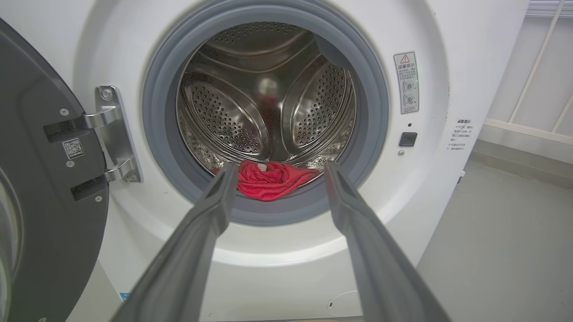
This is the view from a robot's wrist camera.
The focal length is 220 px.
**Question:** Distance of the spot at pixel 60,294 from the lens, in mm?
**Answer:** 253

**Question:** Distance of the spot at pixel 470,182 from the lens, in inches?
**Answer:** 43.4

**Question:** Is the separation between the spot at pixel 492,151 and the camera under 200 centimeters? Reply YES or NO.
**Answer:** YES

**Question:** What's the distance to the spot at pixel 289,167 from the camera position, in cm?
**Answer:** 46.6

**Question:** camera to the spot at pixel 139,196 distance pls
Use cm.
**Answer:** 35.0

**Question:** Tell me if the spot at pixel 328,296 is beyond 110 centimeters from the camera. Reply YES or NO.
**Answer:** NO

